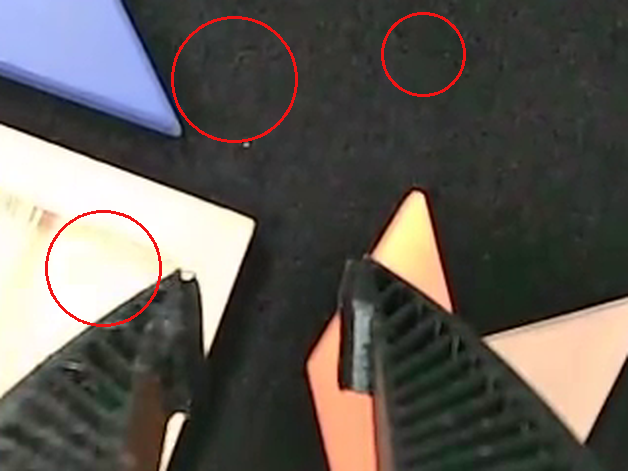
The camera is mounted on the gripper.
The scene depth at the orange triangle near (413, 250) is 15 cm.
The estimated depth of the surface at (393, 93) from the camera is 16 cm.
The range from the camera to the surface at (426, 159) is 16 cm.
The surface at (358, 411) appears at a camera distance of 15 cm.
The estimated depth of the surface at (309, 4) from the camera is 16 cm.
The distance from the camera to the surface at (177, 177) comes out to 15 cm.
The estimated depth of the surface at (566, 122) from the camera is 16 cm.
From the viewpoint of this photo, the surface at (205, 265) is 15 cm away.
